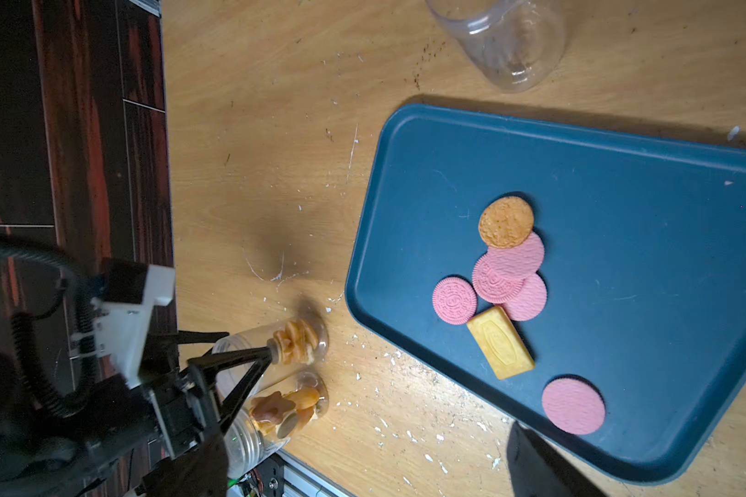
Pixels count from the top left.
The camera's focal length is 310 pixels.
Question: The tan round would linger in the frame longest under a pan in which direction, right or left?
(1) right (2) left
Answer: 1

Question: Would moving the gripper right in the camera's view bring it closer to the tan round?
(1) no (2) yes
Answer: 2

